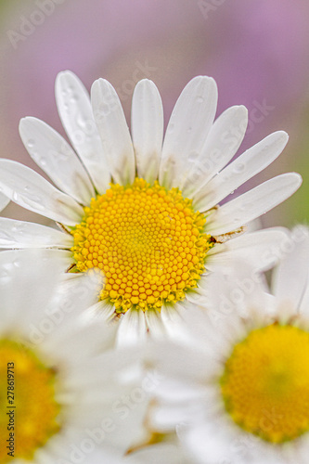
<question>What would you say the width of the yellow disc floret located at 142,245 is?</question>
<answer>1.4 centimeters</answer>
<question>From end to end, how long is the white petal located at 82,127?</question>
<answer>1.4 centimeters</answer>
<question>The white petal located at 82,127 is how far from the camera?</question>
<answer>10.8 centimeters</answer>
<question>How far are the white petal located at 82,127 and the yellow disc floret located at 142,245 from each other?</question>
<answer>1.5 centimeters</answer>
